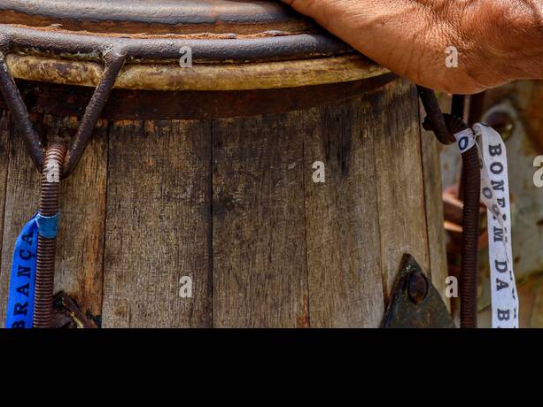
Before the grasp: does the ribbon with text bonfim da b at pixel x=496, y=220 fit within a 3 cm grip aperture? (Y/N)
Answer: Y.
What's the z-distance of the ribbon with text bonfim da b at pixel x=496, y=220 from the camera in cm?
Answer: 100.1 cm.
